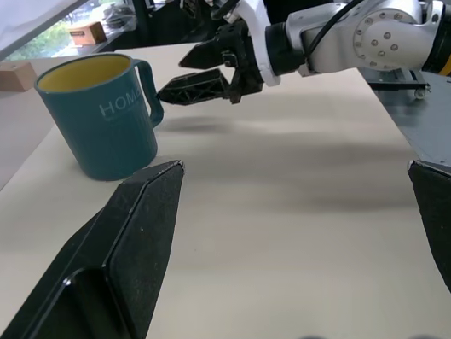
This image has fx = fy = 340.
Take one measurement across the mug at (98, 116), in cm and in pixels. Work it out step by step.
Actual size: about 9.9 cm
Edge pixels: (64, 137), (153, 85)
Size in pixels = sqrt((153 - 64)^2 + (137 - 85)^2) = 103 px
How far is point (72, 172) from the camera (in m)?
0.34
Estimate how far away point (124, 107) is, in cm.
28.9
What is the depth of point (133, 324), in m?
0.07
